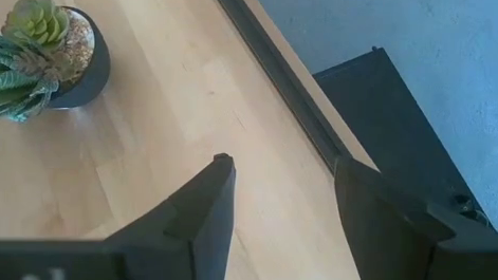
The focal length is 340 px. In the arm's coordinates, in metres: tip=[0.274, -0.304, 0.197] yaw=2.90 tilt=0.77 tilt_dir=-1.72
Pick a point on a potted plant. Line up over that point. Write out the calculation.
Potted plant: pixel (39, 63)
Going straight down, the gripper lands at: (280, 235)
Error right in the image: about -0.189 m
Error up in the image: about 0.125 m
Image right, in the arm's axes = (cos(yaw), sin(yaw)) = (cos(2.90), sin(2.90)) = (-0.971, 0.239)
Image up, in the arm's axes = (-sin(yaw), cos(yaw)) = (-0.239, -0.971)
Move = error right * image right + error up * image up = -0.189 * (-0.971, 0.239) + 0.125 * (-0.239, -0.971) = (0.154, -0.167) m
Target = tip + move = (0.274, -0.304) + (0.154, -0.167) = (0.428, -0.471) m
Length of the move = sqrt(0.154^2 + (-0.167)^2) = 0.227 m
Already lined up (within 0.02 m)? 0.227 >= 0.02, so no
